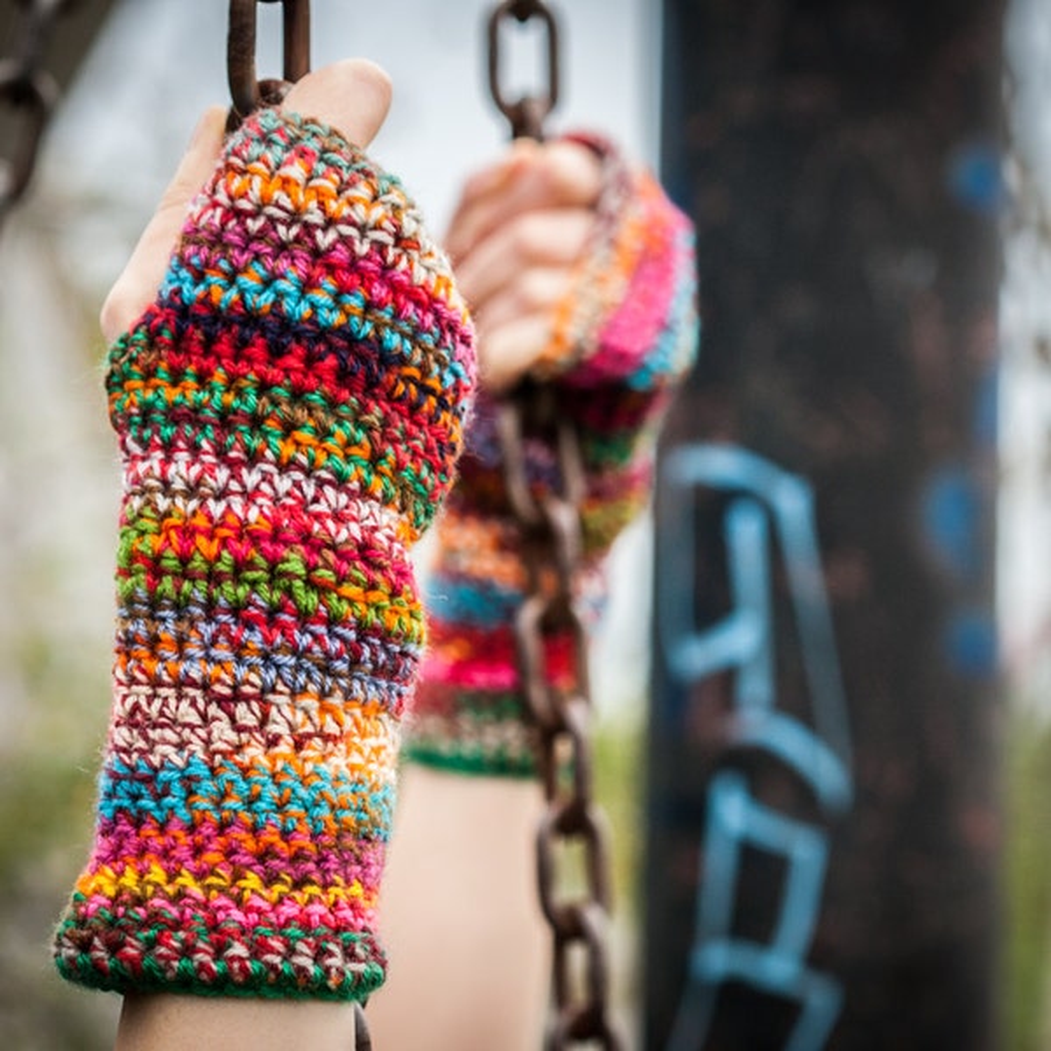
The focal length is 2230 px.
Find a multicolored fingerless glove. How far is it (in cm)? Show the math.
Position in the image: (272, 573)
Endpoints: (216, 994), (328, 132)
Size in pixels = √((328 − 216)² + (994 − 132)²) = 869 px
True size ≈ 20.0 cm
Distance from the camera = focal length × true size ÷ size in pixels = 2230 × 20.0 ÷ 869 = 51.3 cm
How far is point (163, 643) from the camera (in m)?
0.510
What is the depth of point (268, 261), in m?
0.514
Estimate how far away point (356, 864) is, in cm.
51.8
